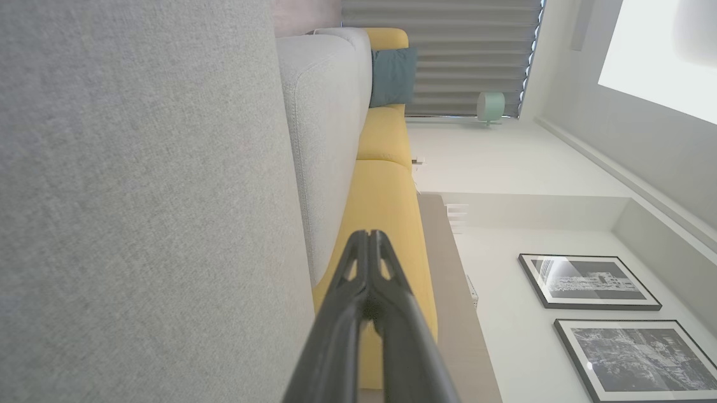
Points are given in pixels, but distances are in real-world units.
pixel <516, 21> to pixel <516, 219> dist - 2.33 meters
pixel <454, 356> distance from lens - 1.00 meters
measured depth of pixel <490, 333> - 1.39 meters
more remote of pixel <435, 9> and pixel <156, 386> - pixel <435, 9>
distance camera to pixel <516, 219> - 2.12 meters
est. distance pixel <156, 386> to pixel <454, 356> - 1.03 meters
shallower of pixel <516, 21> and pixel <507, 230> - pixel <507, 230>
